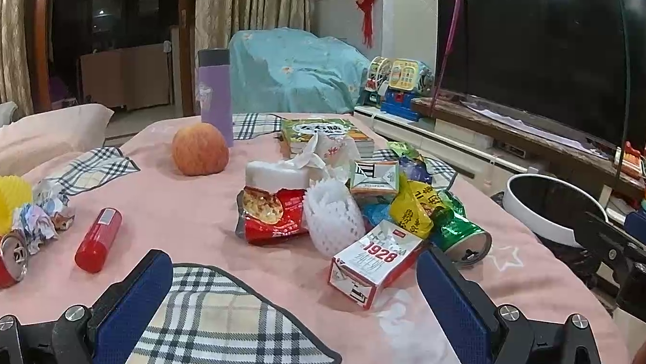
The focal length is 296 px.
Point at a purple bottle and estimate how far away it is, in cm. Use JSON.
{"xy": [215, 96], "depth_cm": 52.8}
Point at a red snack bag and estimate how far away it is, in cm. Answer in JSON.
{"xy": [271, 216], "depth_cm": 30.1}
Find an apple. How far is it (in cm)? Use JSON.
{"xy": [200, 149], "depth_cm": 43.9}
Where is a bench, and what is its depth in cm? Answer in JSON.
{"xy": [211, 230], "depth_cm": 31.8}
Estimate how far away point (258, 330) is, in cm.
19.3
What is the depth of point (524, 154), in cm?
101.2
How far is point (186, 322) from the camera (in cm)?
19.7
